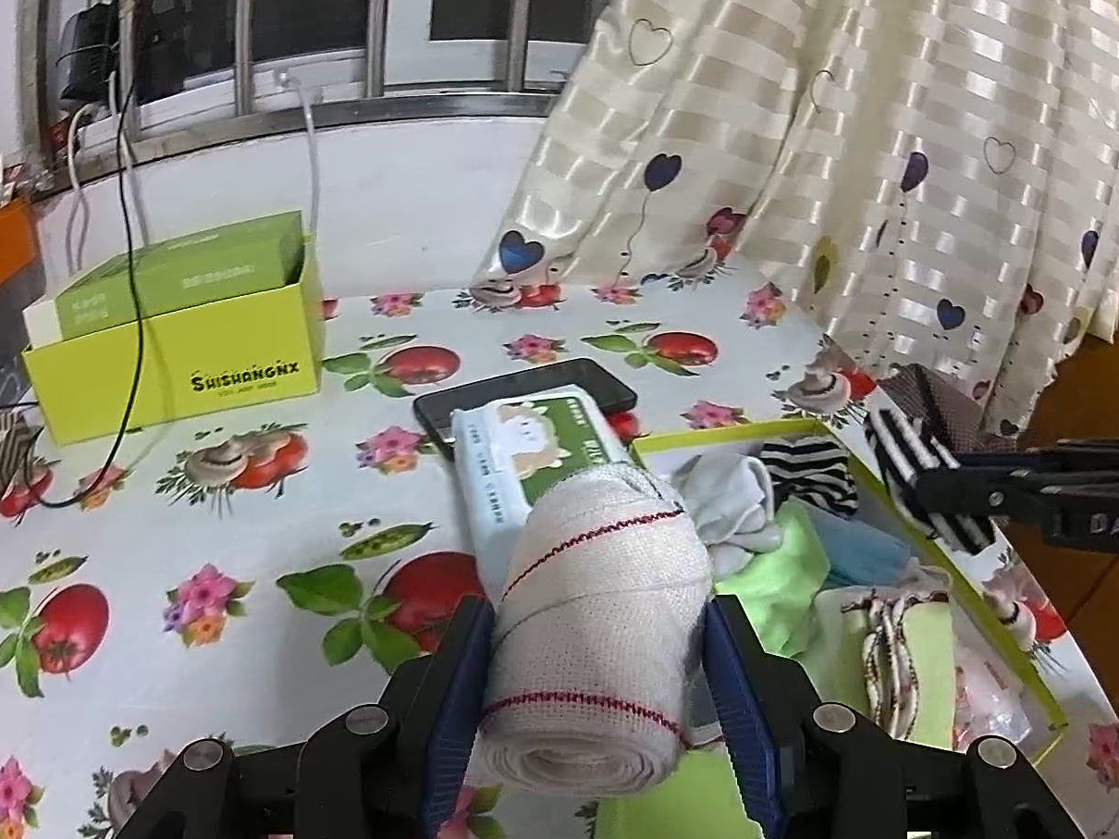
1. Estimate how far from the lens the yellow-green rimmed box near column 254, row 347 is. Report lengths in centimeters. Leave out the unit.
37.6
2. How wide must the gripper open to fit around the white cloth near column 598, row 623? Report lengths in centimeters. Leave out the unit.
4.0
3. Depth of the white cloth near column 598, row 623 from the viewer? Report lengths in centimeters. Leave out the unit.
10.2
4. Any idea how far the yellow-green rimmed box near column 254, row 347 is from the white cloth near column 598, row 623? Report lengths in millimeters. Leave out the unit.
396
